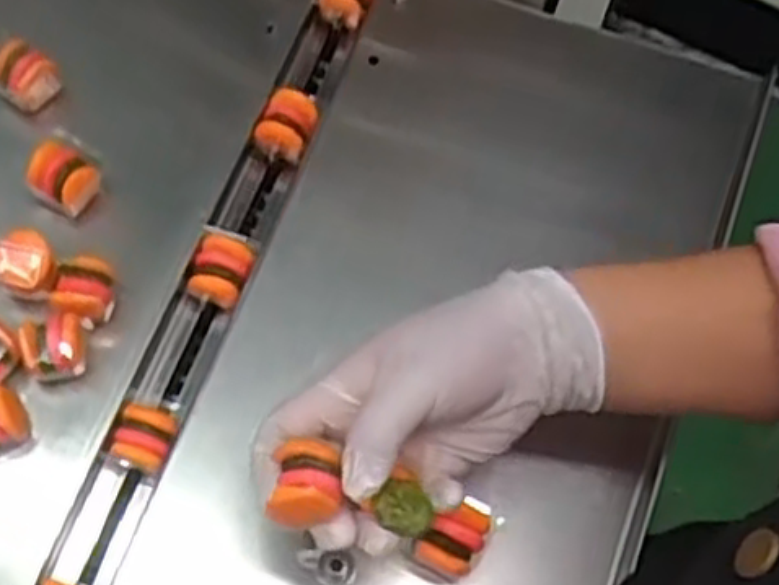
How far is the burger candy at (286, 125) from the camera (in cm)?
61.5
